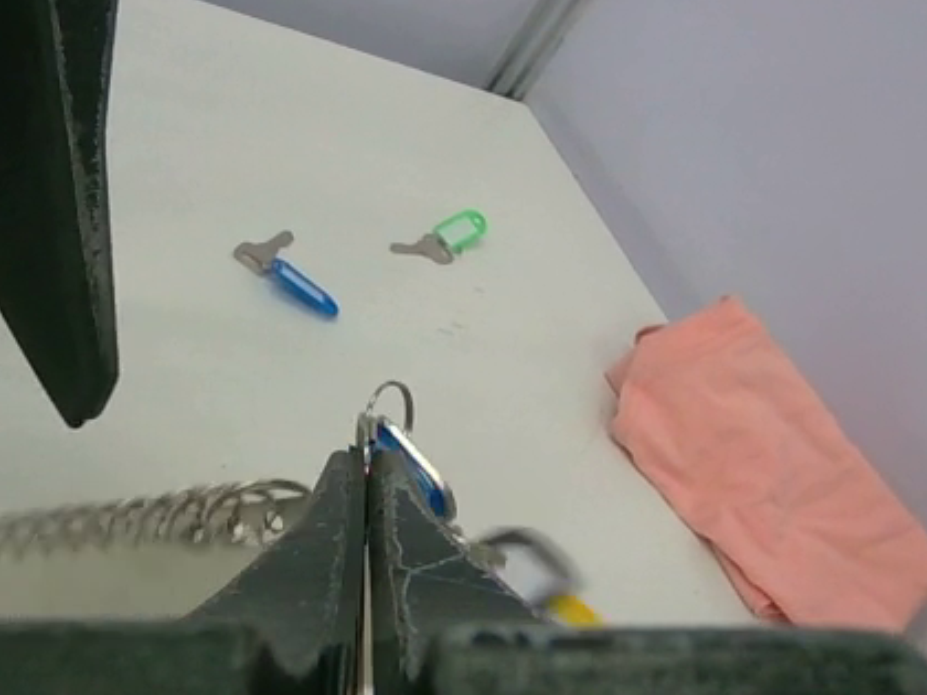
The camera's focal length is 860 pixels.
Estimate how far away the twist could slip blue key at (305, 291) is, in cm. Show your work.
Physical size ≈ 4.4 cm
Edges: (272, 265), (334, 314)
Size in the image = sqrt((334 - 272)^2 + (314 - 265)^2) = 79 px
Distance = focal length * physical size / size in the image = 860 * 4.4 / 79 = 47.9 cm
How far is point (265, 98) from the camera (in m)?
0.616
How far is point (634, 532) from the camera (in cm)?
50.1
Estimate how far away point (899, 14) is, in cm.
58.7
